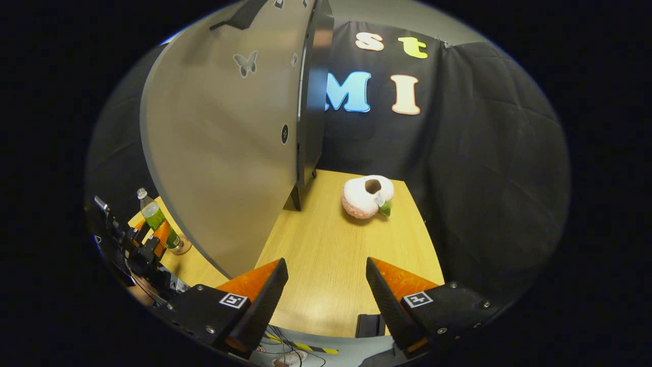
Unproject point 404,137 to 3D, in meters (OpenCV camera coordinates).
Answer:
(0.378, -0.275, 0.702)

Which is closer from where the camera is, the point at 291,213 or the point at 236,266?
the point at 236,266

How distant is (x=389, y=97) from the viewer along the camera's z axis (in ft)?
2.114

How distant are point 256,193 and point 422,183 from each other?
84.1 centimetres

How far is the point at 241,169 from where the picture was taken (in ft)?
0.517

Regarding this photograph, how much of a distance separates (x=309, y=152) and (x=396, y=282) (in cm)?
39.0

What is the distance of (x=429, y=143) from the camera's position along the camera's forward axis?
0.699m

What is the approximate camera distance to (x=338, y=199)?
53.0 cm

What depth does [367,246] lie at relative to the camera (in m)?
0.373

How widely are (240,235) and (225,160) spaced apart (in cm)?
9.8

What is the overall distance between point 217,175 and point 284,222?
33.2 cm

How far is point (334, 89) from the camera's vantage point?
658 mm

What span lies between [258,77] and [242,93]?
41mm

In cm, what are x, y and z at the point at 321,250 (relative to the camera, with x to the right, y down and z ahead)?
(-1.4, 16.7, 35.8)

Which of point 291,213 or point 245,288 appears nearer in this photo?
point 245,288

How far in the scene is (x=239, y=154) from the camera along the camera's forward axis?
0.149 metres

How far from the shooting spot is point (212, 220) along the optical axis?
11.6 cm

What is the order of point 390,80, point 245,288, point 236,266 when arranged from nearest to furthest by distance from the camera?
point 245,288
point 236,266
point 390,80

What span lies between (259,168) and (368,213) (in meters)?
0.322

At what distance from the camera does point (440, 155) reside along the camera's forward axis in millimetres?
649

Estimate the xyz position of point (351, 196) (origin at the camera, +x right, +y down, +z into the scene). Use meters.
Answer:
(0.065, 0.027, 0.433)

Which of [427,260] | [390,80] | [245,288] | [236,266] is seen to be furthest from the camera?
[390,80]

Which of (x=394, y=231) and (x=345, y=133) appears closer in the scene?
(x=394, y=231)
